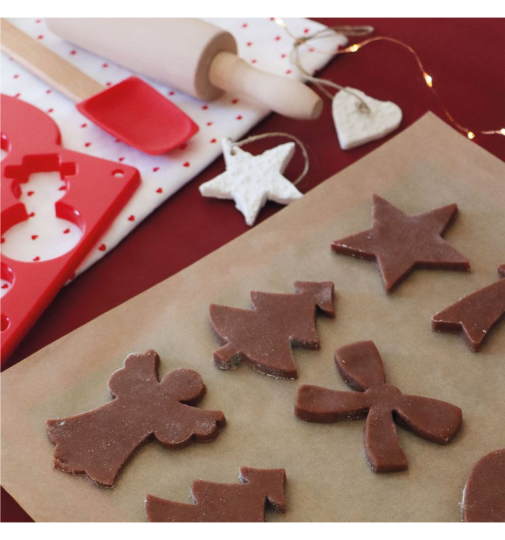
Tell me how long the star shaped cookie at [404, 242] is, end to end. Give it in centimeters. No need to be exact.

7

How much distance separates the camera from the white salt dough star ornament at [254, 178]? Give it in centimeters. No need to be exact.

56

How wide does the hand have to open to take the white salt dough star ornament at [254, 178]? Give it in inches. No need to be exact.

2

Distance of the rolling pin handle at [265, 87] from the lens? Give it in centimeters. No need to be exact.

58

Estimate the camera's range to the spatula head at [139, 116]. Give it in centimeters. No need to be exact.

60

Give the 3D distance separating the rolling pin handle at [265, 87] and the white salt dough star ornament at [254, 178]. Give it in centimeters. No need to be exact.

6

